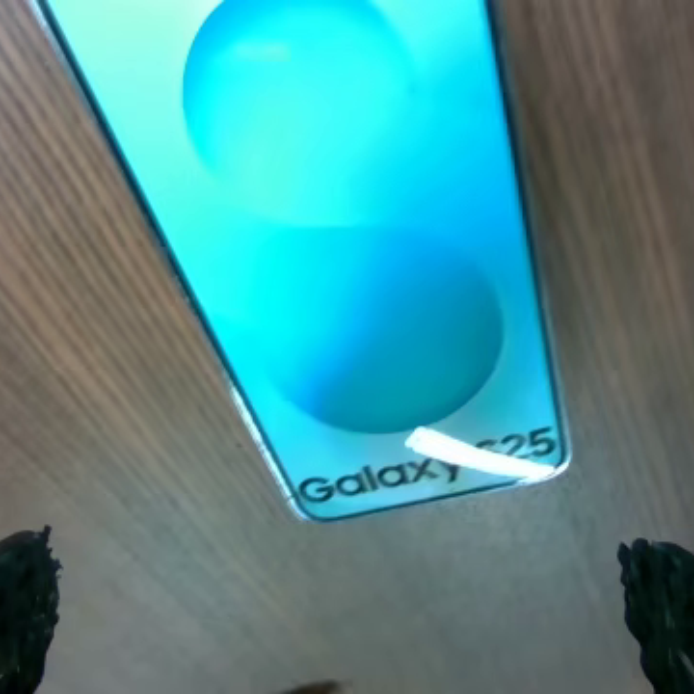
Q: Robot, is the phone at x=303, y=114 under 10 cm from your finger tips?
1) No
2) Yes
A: 2)
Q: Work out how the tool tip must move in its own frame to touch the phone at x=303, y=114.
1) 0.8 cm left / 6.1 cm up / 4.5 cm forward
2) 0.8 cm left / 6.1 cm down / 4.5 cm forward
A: 1)
